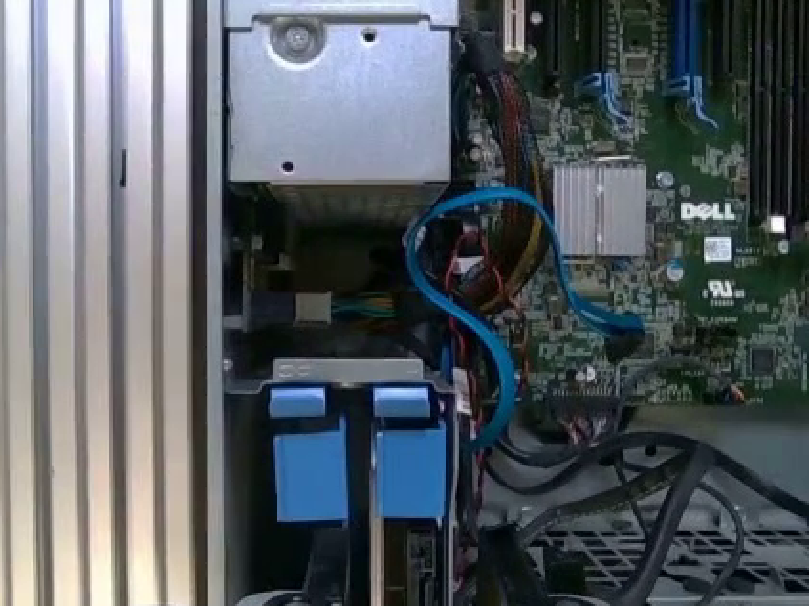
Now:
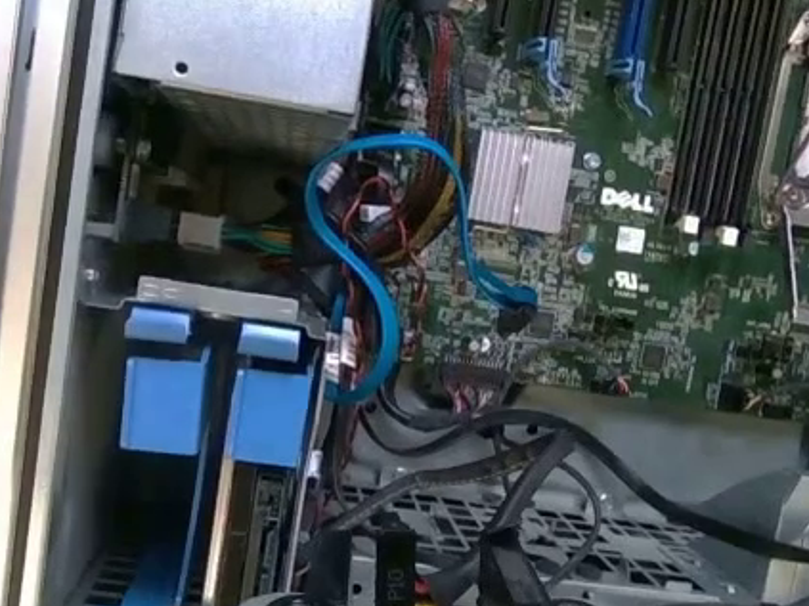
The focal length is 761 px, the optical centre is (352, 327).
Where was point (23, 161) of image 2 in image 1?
[131, 269]
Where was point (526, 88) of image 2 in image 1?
[589, 122]
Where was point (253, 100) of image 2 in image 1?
[355, 184]
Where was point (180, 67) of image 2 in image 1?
[287, 167]
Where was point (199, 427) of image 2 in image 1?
[347, 491]
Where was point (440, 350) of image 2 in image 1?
[547, 386]
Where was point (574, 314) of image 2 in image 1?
[674, 330]
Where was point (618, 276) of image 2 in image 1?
[712, 286]
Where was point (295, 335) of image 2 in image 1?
[424, 392]
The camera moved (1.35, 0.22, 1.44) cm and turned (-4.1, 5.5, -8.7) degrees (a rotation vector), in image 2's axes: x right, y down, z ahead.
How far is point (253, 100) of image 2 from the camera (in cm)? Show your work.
Match in image 1: (355, 184)
Lens distortion: small
Without the rotation = (355, 184) rotated by (4.1, -5.5, 8.7) degrees = (308, 123)
Disparity in x = 308 - 253 = 55 px
Pixels from centre = 308 - 352 = -44 px
Depth = (focal length * move right - pixels from centre * move ahead) / disparity = (761 * 1.35 - (-44) * 1.44) / 55 = (1027.35 - (-63.36)) / 55 = 1090.71 / 55 = 19.8 cm
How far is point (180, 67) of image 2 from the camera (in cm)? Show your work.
Match in image 1: (287, 167)
Lens distortion: small
Without the rotation = (287, 167) rotated by (4.1, -5.5, 8.7) degrees = (241, 93)
Disparity in x = 241 - 180 = 61 px
Pixels from centre = 241 - 352 = -111 px
Depth = (focal length * move right - pixels from centre * move ahead) / disparity = (761 * 1.35 - (-111) * 1.44) / 61 = (1027.35 - (-159.84)) / 61 = 1187.19 / 61 = 19.5 cm
